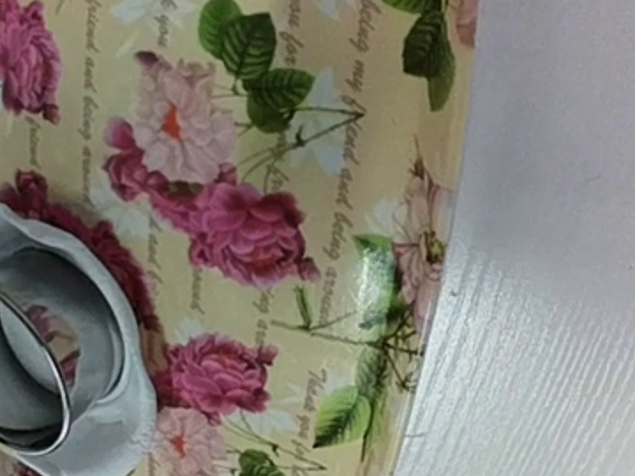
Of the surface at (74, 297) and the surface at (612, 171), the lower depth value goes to the surface at (612, 171).
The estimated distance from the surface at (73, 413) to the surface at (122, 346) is 2.6 centimeters.
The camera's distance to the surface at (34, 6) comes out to 15.4 centimeters.
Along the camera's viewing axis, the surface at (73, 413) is 16.7 centimeters out.
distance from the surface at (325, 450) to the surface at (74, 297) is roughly 8.8 centimeters
